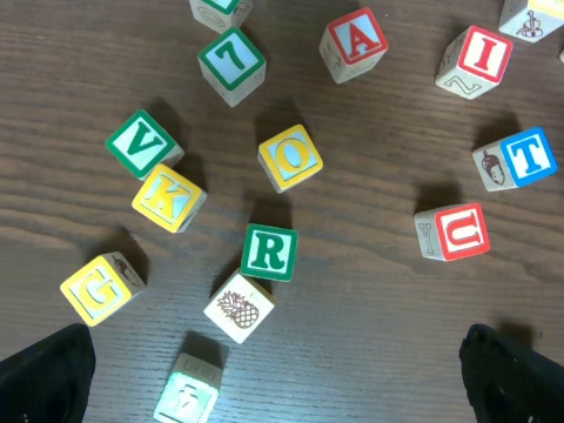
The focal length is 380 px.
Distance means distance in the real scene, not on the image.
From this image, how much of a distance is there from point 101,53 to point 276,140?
0.133 meters

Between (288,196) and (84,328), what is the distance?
0.567 ft

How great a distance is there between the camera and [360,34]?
23.0 centimetres

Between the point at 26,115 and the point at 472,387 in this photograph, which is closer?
the point at 472,387

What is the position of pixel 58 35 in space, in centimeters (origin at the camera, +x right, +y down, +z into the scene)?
(-14.7, -11.5, 24.5)

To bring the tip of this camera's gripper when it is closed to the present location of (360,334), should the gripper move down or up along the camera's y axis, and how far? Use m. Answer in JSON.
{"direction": "down", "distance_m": 0.048}

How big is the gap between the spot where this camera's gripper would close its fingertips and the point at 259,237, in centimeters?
12.7

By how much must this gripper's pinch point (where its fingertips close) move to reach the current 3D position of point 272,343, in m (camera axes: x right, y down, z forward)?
(-0.004, 0.053, 0.154)

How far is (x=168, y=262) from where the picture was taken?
0.245 metres

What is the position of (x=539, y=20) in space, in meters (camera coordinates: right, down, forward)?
(0.166, -0.123, 0.247)

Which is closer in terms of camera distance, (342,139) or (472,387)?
(472,387)

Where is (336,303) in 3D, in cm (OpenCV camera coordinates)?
(3.6, 6.1, 25.3)

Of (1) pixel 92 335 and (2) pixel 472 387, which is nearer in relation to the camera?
(2) pixel 472 387

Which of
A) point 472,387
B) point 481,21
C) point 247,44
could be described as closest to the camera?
point 472,387

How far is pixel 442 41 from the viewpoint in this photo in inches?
10.49

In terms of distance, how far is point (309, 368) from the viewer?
250 millimetres

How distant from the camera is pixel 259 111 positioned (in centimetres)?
25.4

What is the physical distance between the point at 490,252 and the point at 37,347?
0.268 m

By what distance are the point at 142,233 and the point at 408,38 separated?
0.732 ft

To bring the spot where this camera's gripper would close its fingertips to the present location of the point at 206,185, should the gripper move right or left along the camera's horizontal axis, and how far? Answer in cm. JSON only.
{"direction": "left", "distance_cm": 4.7}

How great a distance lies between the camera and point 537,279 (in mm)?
266

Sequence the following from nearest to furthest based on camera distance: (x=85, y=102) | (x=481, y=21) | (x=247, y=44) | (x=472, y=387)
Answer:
(x=472, y=387)
(x=247, y=44)
(x=85, y=102)
(x=481, y=21)

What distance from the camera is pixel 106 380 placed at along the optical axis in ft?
0.786

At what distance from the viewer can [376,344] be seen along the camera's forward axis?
255 mm

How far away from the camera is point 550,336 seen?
265 millimetres

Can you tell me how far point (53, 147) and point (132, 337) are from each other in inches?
5.23

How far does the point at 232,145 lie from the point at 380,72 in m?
0.113
